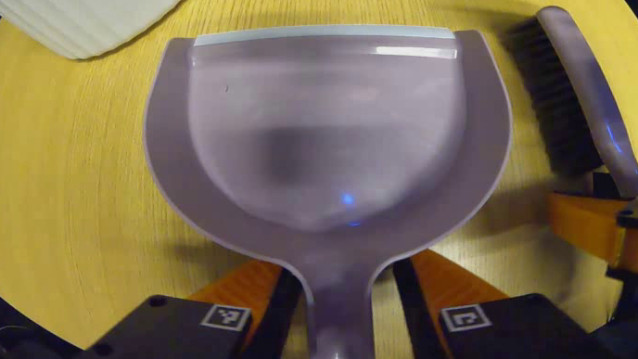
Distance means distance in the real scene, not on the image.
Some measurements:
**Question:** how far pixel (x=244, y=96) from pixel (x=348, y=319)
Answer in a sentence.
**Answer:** I'd say 132 millimeters.

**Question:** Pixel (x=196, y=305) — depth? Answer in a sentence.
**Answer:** I'd estimate 85 millimeters.

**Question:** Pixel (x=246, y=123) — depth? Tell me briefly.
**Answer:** 151 millimeters or so.

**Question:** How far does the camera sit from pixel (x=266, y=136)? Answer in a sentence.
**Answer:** It's roughly 151 millimeters from the lens.

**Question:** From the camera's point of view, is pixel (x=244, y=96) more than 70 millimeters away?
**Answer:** yes

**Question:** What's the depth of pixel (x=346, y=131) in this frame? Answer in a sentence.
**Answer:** Pixel (x=346, y=131) sits about 150 millimeters away.

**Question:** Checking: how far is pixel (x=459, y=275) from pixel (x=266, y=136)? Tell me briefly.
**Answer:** Estimated: 117 millimeters.

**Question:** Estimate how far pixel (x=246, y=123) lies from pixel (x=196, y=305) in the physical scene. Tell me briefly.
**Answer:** Close to 105 millimeters.

